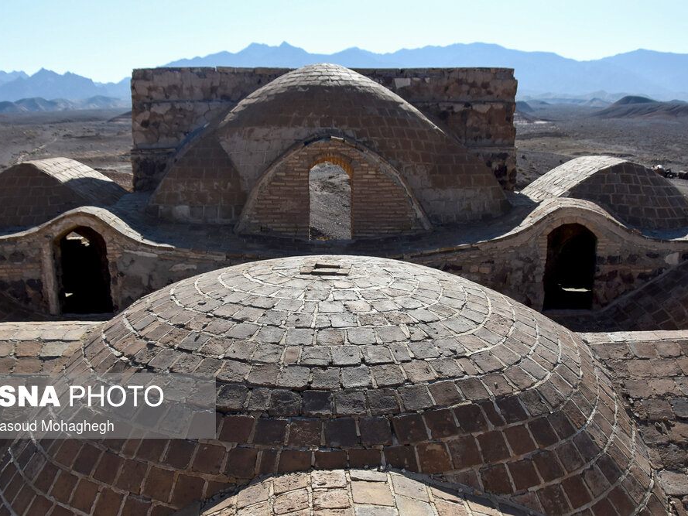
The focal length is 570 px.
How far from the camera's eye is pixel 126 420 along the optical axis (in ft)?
12.7

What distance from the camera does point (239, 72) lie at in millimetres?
14348

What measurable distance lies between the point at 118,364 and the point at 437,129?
374 inches

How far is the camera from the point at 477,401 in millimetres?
3921

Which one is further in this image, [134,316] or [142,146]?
[142,146]

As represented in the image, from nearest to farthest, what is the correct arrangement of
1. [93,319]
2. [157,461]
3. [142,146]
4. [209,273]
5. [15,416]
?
[157,461], [15,416], [209,273], [93,319], [142,146]

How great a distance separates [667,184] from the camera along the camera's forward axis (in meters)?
11.9

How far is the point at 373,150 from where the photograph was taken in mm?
11201

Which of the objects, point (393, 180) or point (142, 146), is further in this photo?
point (142, 146)

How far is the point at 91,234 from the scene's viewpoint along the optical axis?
1238 centimetres

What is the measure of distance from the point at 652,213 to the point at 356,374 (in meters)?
9.65

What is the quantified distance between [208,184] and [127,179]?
1396cm

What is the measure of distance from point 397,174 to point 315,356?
7626 millimetres

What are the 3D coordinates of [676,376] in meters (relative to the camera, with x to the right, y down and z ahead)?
(2.97, 1.06, 5.13)

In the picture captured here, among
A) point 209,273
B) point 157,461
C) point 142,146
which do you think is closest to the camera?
point 157,461

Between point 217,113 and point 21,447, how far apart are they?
446 inches

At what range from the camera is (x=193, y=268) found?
10.0 meters

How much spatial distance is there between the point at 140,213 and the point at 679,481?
10.4 metres

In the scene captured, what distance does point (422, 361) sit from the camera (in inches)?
160

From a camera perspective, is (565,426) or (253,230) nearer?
(565,426)

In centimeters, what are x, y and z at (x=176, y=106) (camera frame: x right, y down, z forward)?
(-424, -383, 1428)

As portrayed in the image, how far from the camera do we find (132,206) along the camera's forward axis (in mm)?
12247

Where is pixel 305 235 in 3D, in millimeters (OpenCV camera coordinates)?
(-763, -442, 11174)
